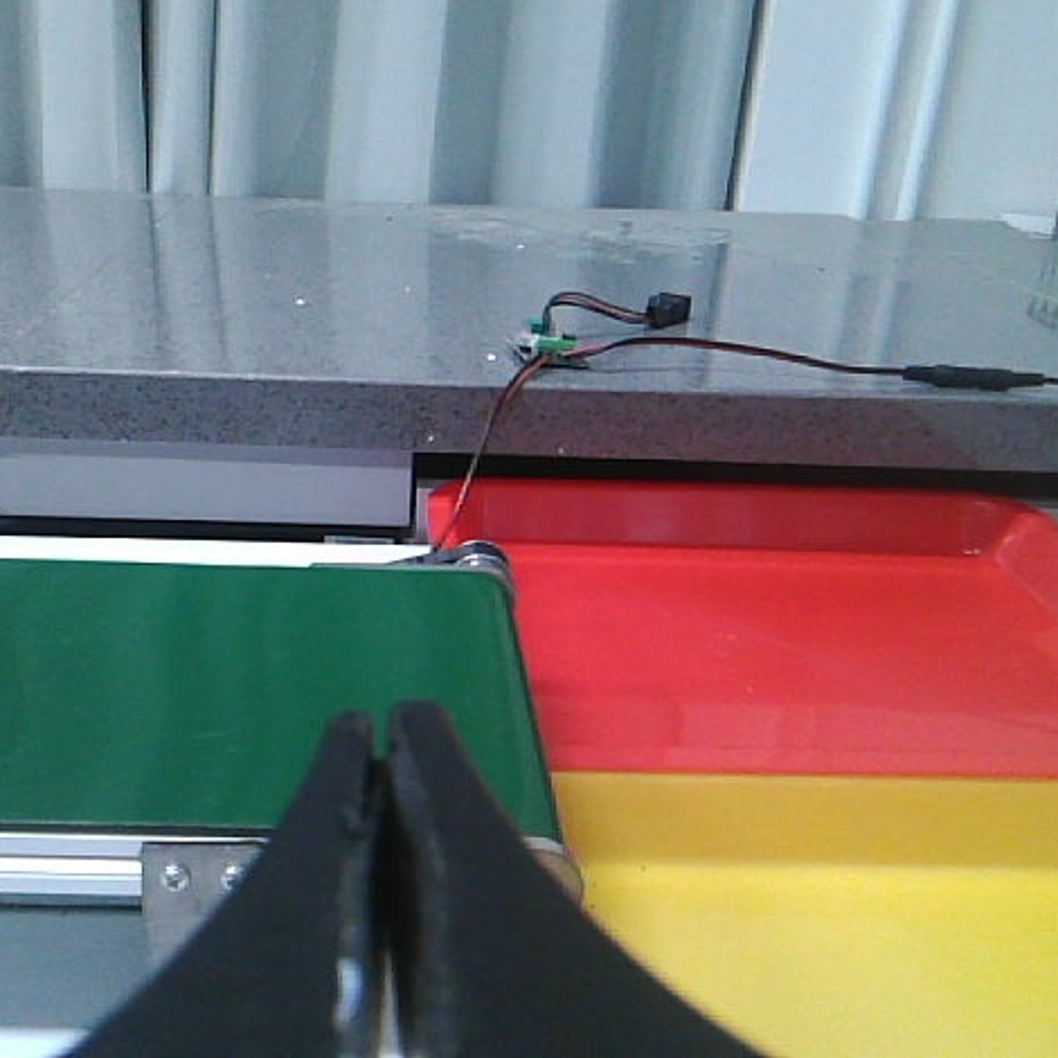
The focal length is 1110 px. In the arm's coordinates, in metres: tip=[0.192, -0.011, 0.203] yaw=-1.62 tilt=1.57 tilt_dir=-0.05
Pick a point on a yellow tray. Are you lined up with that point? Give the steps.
Yellow tray: pixel (829, 901)
Going straight down, the gripper lands: below the image
Offset right in the image ~ 0.144 m
Offset up in the image ~ 0.195 m
Image right, in the arm's axes = (cos(yaw), sin(yaw)) = (cos(-1.62), sin(-1.62)) = (-0.049, -0.999)
Image up, in the arm's axes = (-sin(yaw), cos(yaw)) = (0.999, -0.049)
Move = offset right * image right + offset up * image up = 0.144 * (-0.049, -0.999) + 0.195 * (0.999, -0.049) = (0.188, -0.153) m
New position = tip + move = (0.192, -0.011) + (0.188, -0.153) = (0.380, -0.164) m
Distance to move = sqrt(0.188**2 + (-0.153)**2) = 0.242 m
Lined up (within 0.02 m)? 0.242 >= 0.02, so no
